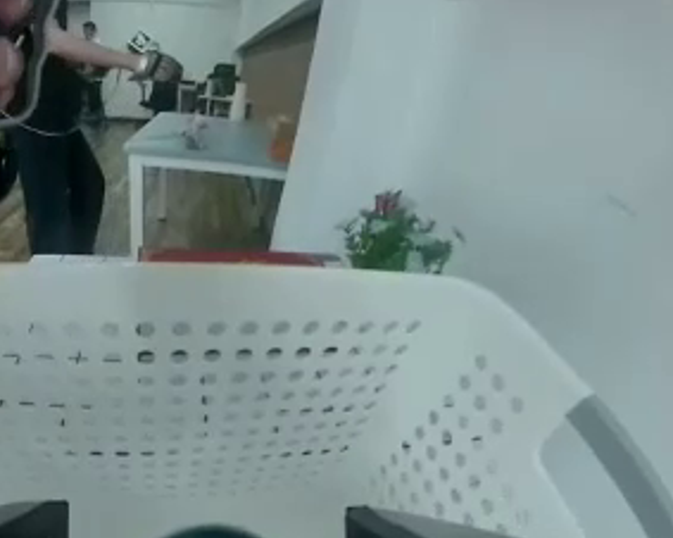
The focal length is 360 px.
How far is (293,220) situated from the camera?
3.791 ft

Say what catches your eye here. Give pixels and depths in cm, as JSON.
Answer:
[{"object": "white perforated basket", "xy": [158, 384], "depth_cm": 15.5}]

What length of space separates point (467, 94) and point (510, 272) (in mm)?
389

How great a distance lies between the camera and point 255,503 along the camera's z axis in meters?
0.240

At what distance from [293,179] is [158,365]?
42.51 inches

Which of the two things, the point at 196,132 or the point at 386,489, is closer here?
the point at 386,489

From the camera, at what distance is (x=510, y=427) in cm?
17.9

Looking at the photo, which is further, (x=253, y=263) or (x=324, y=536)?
(x=253, y=263)

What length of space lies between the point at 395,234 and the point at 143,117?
18.780 ft

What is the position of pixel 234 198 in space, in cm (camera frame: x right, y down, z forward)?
(-80.5, -59.2, 289.2)

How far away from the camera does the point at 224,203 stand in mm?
2767

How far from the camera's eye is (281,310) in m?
0.165

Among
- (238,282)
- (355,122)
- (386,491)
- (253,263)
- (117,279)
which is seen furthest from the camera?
(355,122)

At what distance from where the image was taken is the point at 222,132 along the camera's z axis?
171.6cm

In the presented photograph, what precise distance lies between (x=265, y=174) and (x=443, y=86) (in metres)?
0.724

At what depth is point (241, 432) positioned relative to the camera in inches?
7.79

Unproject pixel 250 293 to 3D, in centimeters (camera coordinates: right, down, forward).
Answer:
(-3.6, 1.0, 15.4)

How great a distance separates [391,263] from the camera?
0.474 meters
